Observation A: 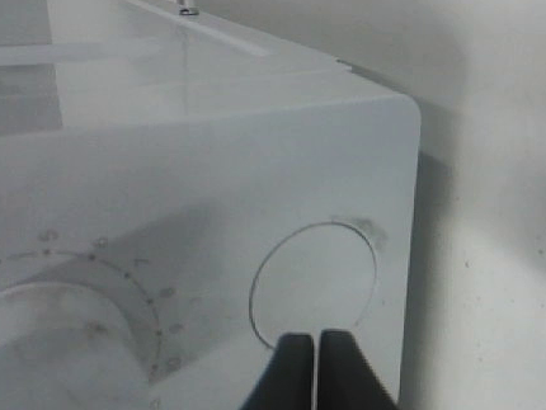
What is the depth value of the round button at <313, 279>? 0.153 m
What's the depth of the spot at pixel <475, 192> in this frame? 0.164 m
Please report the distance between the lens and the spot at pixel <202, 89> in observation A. 0.150 m
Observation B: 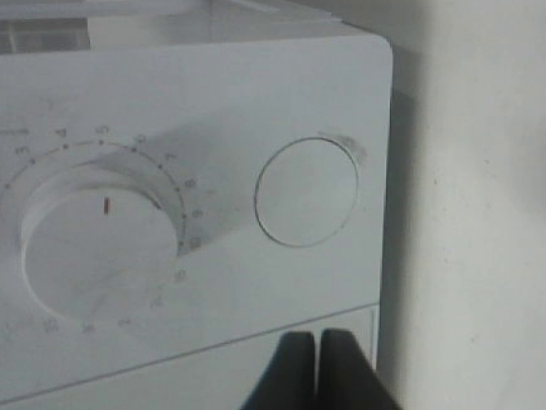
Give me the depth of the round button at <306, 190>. 0.193 m
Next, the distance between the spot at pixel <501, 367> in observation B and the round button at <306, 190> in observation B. 0.080 m
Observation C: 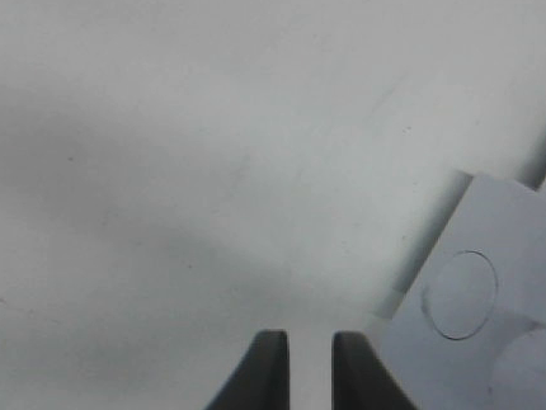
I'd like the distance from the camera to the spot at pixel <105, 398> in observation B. 0.192 m
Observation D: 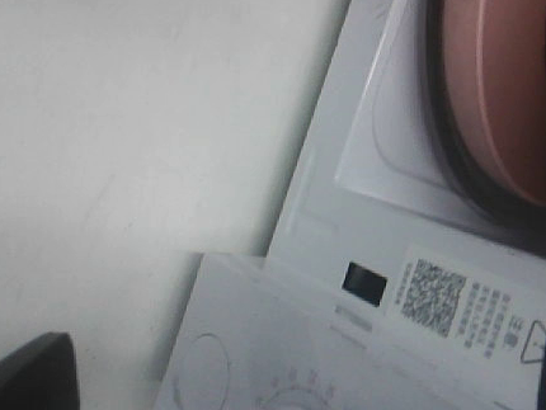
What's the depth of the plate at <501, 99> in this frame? 0.313 m
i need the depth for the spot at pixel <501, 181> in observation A 0.155 m
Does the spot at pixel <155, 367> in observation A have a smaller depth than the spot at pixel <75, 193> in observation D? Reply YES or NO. YES
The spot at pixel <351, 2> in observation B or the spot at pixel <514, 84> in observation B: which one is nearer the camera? The spot at pixel <514, 84> in observation B
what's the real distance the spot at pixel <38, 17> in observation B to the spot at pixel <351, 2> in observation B 0.113 m
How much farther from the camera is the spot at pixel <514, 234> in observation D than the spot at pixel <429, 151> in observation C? 0.107 m
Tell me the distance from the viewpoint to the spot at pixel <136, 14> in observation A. 0.279 m
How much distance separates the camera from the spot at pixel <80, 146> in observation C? 0.226 m
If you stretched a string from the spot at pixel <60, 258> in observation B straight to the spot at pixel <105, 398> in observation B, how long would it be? 0.059 m
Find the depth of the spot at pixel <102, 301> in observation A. 0.126 m
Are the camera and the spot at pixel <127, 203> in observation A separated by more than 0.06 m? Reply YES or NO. YES
